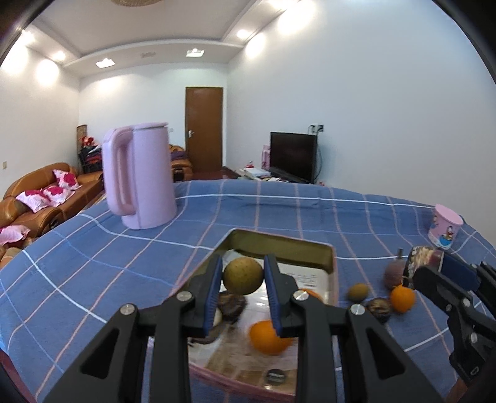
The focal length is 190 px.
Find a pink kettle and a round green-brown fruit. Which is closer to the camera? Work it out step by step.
Pink kettle: at (139, 177), depth ≈ 32.0 cm
Round green-brown fruit: at (243, 276), depth ≈ 11.1 cm
Comparison: 11.1 < 32.0
Answer: round green-brown fruit
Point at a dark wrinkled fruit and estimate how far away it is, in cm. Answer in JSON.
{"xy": [231, 305], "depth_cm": 16.7}
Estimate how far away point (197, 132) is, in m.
3.925
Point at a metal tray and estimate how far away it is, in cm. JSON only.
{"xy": [332, 263], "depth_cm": 21.1}
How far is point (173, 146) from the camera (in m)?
3.577
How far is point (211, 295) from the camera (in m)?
0.081
